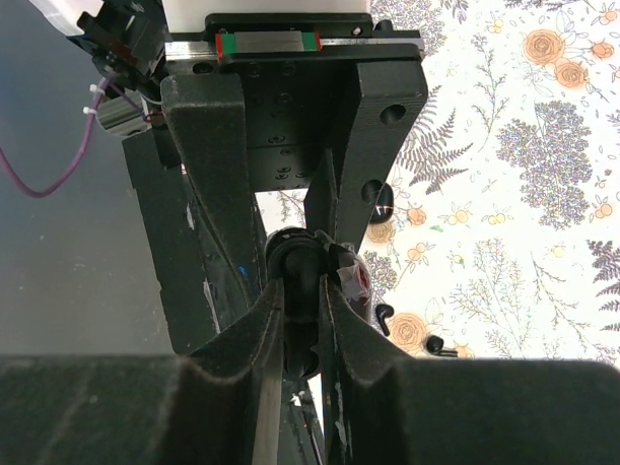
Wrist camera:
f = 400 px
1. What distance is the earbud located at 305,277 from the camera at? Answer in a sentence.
That's 0.14 meters.
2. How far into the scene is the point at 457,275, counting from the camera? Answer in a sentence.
It's about 0.39 meters away.
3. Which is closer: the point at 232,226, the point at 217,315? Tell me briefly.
The point at 232,226, by the look of it.
